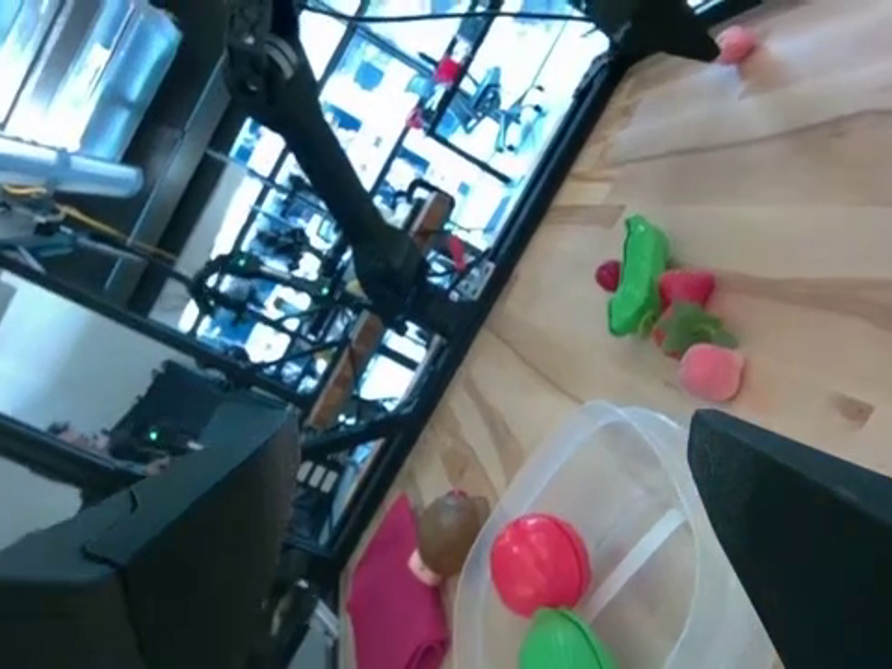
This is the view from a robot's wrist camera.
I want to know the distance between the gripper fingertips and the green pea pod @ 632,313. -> Around 0.307 m
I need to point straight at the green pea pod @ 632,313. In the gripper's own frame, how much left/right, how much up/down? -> 0.105 m right, then 0.073 m down
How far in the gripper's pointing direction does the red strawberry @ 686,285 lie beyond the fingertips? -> Around 0.252 m
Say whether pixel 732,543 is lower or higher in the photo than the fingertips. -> Lower
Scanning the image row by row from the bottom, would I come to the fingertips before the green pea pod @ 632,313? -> Yes
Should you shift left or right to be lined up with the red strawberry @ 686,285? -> Right
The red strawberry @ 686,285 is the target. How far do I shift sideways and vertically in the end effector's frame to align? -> 0.127 m right, then 0.046 m down
